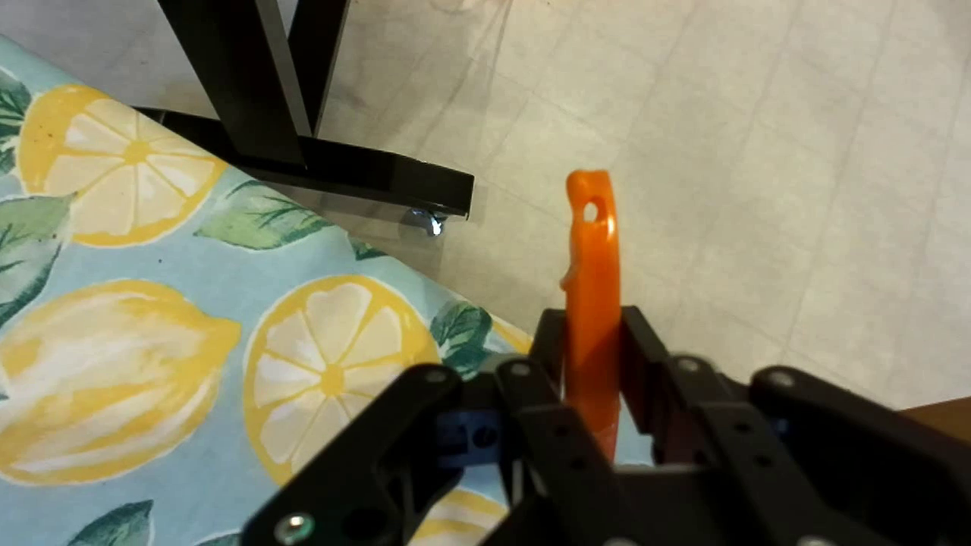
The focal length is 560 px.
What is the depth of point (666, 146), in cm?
119.0
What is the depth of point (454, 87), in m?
1.16
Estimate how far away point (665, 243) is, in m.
1.12
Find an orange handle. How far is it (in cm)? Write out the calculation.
Pixel: (592, 281)
Opposite edges: (567, 316), (620, 315)
Size in the image = √((620 - 567)² + (316 - 315)²) = 53 px
True size ≈ 1.5 cm
Depth = focal length · true size / size in the image = 560 · 1.5 / 53 = 15.8 cm
